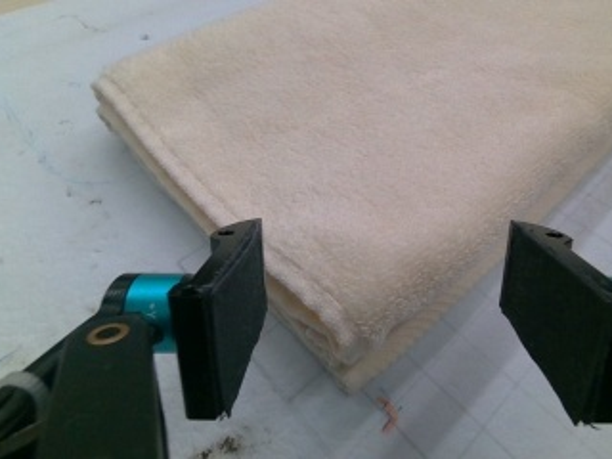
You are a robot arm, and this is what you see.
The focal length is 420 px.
Q1. What's the depth to the surface at (90, 111)?
(1) 23 cm (2) 38 cm
A1. (1) 23 cm

Q2. Find the real distance, not the image one, between the surface at (370, 94) and the surface at (8, 173).
(1) 8 cm (2) 17 cm (3) 37 cm
A2. (2) 17 cm

Q3. From the viewpoint of this shot, is the surface at (8, 173) under 40 cm away?
(1) Yes (2) No
A3. (1) Yes

Q4. Which is closer: the surface at (370, 94), the surface at (6, 356)?
(1) the surface at (6, 356) (2) the surface at (370, 94)
A4. (1) the surface at (6, 356)

Q5. Can you tell how far the surface at (595, 207) is from the camera?
(1) 10 cm (2) 18 cm (3) 51 cm (4) 30 cm
A5. (2) 18 cm

Q6. How far away from the viewer does the surface at (421, 83) sit?
(1) 9 cm (2) 19 cm
A6. (2) 19 cm

